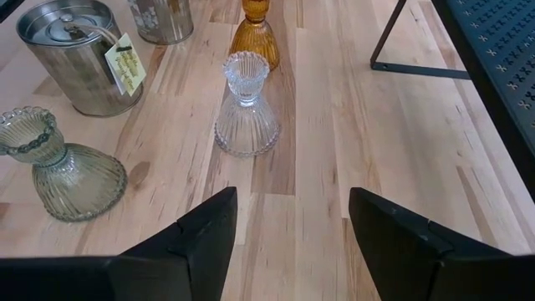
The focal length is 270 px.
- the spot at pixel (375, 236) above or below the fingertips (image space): below
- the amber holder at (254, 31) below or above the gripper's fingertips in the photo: above
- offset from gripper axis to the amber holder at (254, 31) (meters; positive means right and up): (-0.032, 0.078)
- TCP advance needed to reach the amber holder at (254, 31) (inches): 10.5
